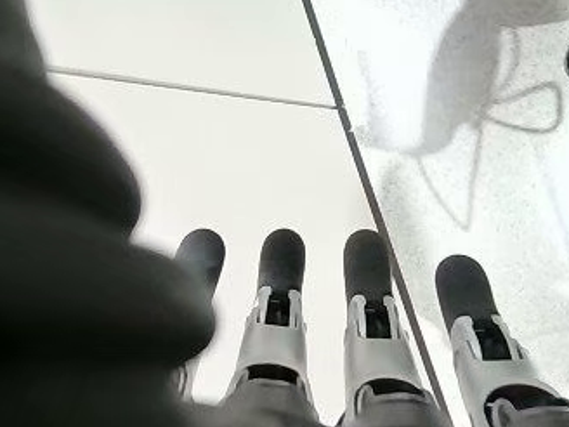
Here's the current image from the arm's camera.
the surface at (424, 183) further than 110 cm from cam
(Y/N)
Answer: N
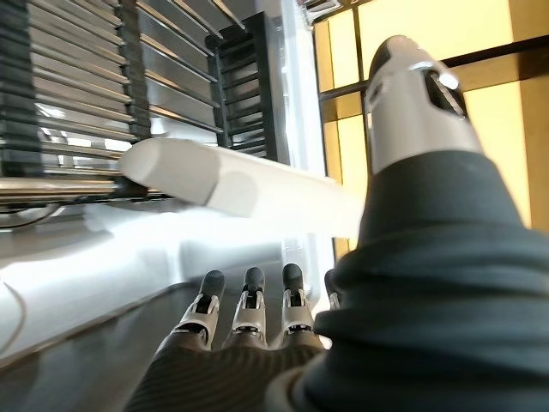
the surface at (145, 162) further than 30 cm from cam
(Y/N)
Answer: N
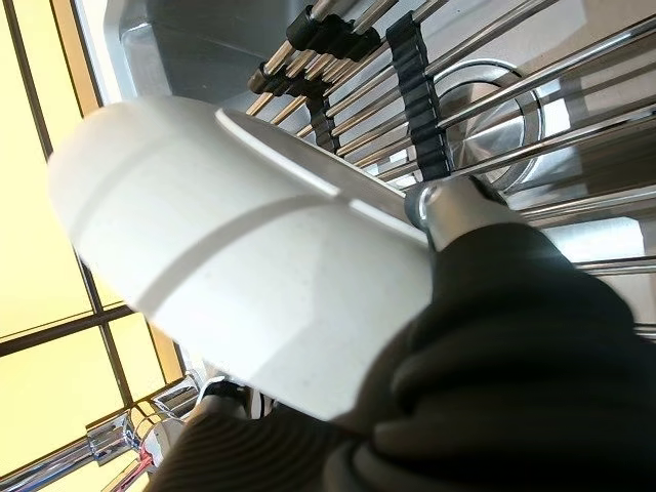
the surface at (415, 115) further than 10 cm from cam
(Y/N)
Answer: Y
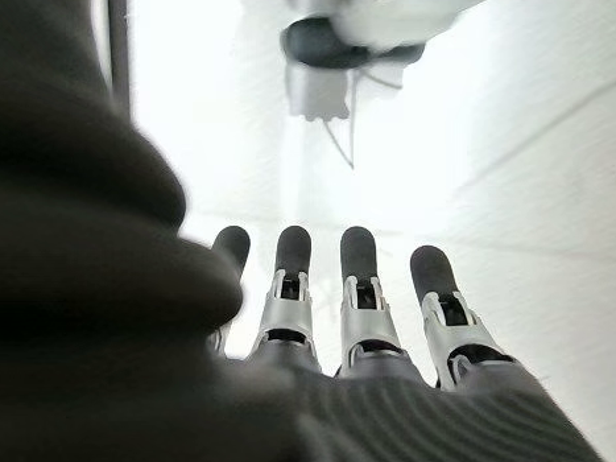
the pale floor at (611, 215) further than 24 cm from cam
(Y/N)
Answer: Y
